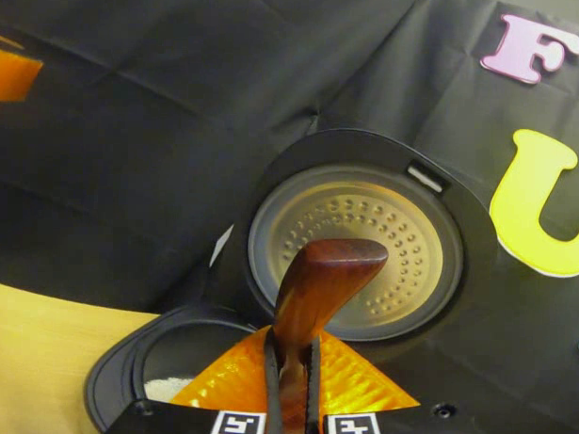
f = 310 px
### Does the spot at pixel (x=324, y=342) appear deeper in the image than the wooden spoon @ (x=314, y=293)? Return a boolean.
true

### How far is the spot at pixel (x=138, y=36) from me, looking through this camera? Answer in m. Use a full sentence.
The camera is separated from the spot at pixel (x=138, y=36) by 0.538 m.

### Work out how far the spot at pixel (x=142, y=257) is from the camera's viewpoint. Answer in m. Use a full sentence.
The distance from the camera to the spot at pixel (x=142, y=257) is 0.817 m.

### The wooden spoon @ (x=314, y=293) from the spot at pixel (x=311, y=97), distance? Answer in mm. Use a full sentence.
The distance separating the wooden spoon @ (x=314, y=293) and the spot at pixel (x=311, y=97) is roughly 949 mm.

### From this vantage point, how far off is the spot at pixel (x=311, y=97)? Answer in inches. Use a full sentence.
From the lens, the spot at pixel (x=311, y=97) is about 36.1 in away.

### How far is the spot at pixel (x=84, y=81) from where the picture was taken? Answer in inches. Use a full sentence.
The spot at pixel (x=84, y=81) lies at roughly 20.4 in from the camera.

